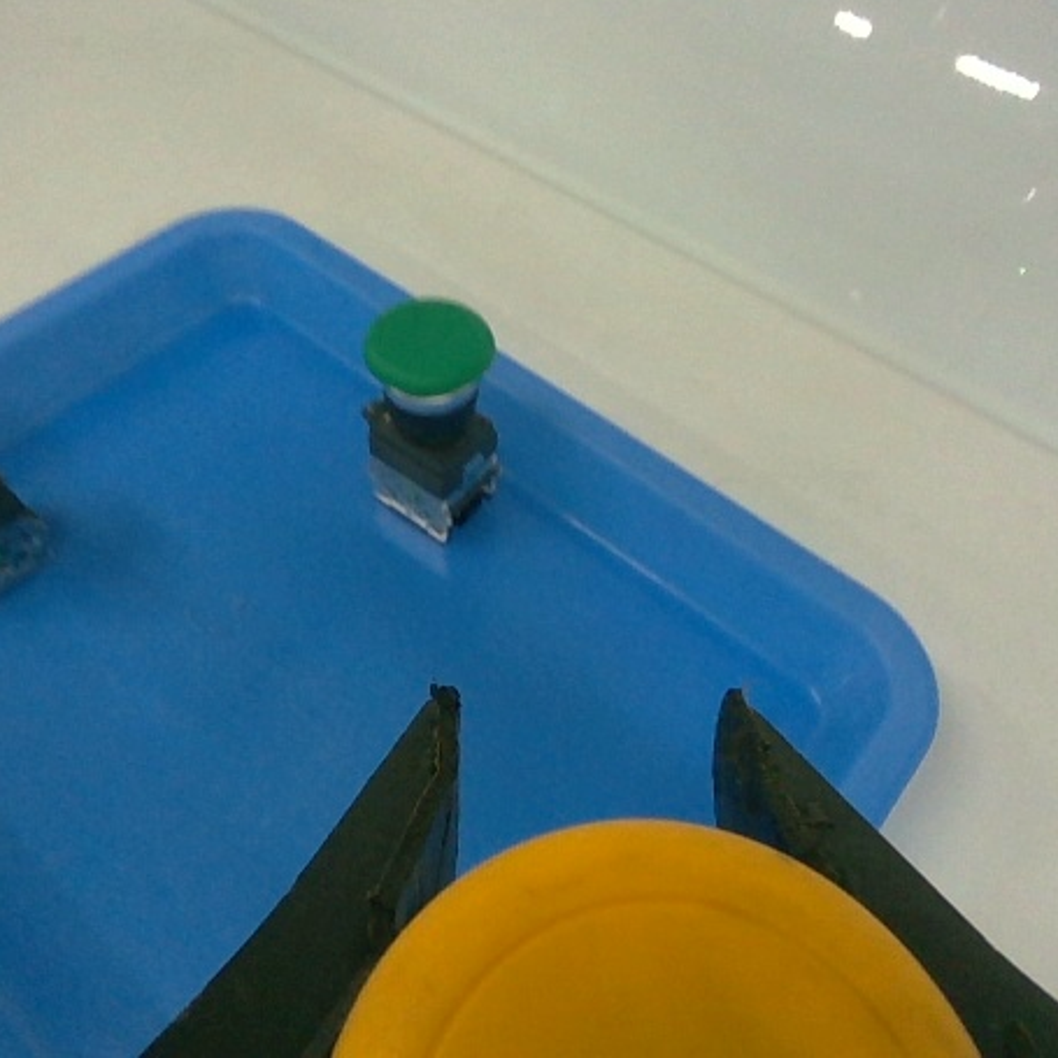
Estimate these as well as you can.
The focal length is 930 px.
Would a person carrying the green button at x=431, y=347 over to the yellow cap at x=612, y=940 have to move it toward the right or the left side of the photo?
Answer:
Right
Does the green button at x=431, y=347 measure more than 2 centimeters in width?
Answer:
Yep
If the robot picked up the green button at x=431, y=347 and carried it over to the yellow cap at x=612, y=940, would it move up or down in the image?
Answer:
Down
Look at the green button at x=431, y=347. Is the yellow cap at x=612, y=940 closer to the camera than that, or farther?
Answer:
Closer
